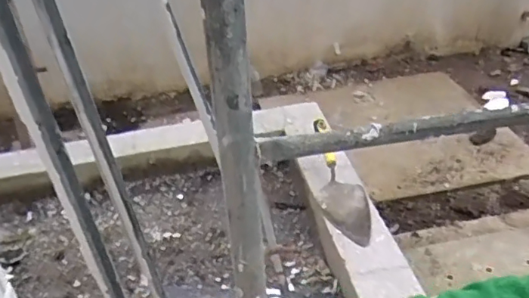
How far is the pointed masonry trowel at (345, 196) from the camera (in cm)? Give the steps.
Opposite edges: (316, 119), (364, 247)
True size ≈ 28.9 cm
Apparent size = √((364 − 316)² + (247 − 119)²) = 137 px
Focal length ≈ 540 px
Distance from the camera = focal length × true size / apparent size = 540 × 28.9 / 137 = 113.9 cm
